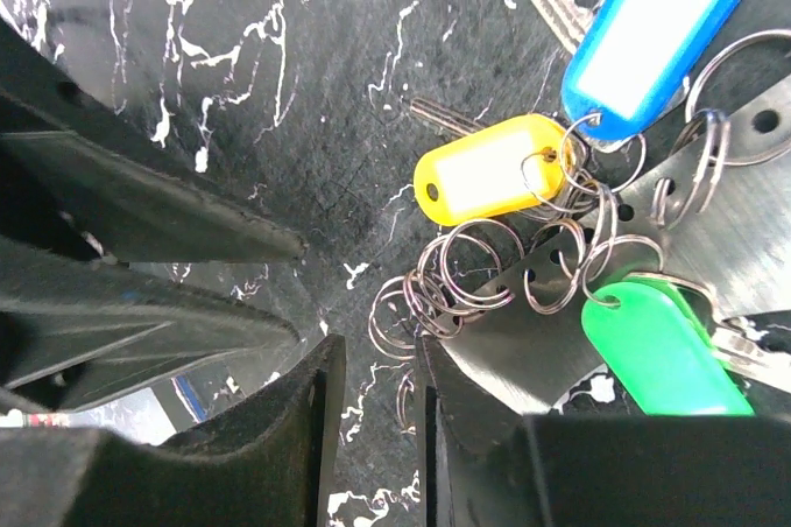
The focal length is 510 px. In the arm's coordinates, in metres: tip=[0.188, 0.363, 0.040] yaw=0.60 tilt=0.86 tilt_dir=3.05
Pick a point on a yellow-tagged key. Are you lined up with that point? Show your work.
Yellow-tagged key: pixel (472, 174)
Where the gripper would land, going straight down: (428, 318)
Gap right in the image ≈ 0.018 m
Gap up in the image ≈ 0.049 m
Image right, in the arm's axes = (cos(yaw), sin(yaw)) = (cos(0.60), sin(0.60)) = (0.825, 0.565)
Image up, in the arm's axes = (-sin(yaw), cos(yaw)) = (-0.565, 0.825)
Move = gap right * image right + gap up * image up = 0.018 * (0.825, 0.565) + 0.049 * (-0.565, 0.825) = (-0.013, 0.051) m
Target = tip + move = (0.188, 0.363) + (-0.013, 0.051) = (0.175, 0.414) m
Distance to move = sqrt((-0.013)^2 + 0.051^2) = 0.053 m
Lined up (within 0.02 m)? 0.053 >= 0.02, so no
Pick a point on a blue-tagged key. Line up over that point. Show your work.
Blue-tagged key: pixel (647, 40)
Where the gripper would land, going straight down: (428, 318)
Gap right in the image ≈ 0.058 m
Gap up in the image ≈ 0.079 m
Image right, in the arm's axes = (cos(yaw), sin(yaw)) = (cos(0.60), sin(0.60)) = (0.825, 0.565)
Image up, in the arm's axes = (-sin(yaw), cos(yaw)) = (-0.565, 0.825)
Move = gap right * image right + gap up * image up = 0.058 * (0.825, 0.565) + 0.079 * (-0.565, 0.825) = (0.003, 0.098) m
Target = tip + move = (0.188, 0.363) + (0.003, 0.098) = (0.191, 0.461) m
Distance to move = sqrt(0.003^2 + 0.098^2) = 0.098 m
Lined up before moving (within 0.02 m)? 0.098 >= 0.02, so no
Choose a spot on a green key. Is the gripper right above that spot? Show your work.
Green key: pixel (650, 344)
Where the gripper would land, going straight down: (428, 318)
Gap right in the image ≈ 0.070 m
Gap up in the image ≈ 0.017 m, ignoring height (the point only appears below the landing spot because of the viewpoint)
Image right, in the arm's axes = (cos(yaw), sin(yaw)) = (cos(0.60), sin(0.60)) = (0.825, 0.565)
Image up, in the arm's axes = (-sin(yaw), cos(yaw)) = (-0.565, 0.825)
Move = gap right * image right + gap up * image up = 0.070 * (0.825, 0.565) + 0.017 * (-0.565, 0.825) = (0.048, 0.054) m
Target = tip + move = (0.188, 0.363) + (0.048, 0.054) = (0.236, 0.417) m
Distance to move = sqrt(0.048^2 + 0.054^2) = 0.072 m
Lined up (within 0.02 m)? 0.072 >= 0.02, so no
